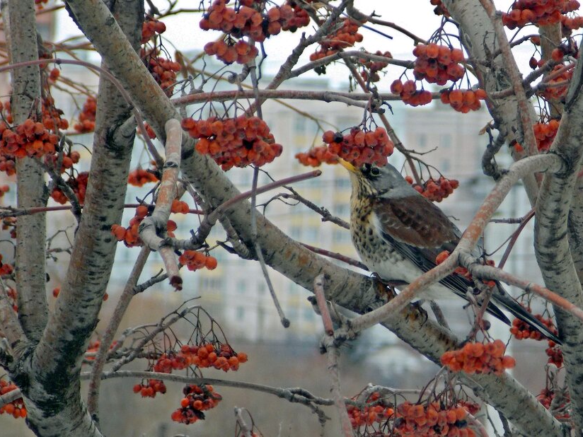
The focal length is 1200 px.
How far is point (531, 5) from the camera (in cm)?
90.6
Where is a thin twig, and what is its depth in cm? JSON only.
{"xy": [113, 329], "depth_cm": 100.6}
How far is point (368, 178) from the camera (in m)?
1.314
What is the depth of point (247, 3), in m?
0.813
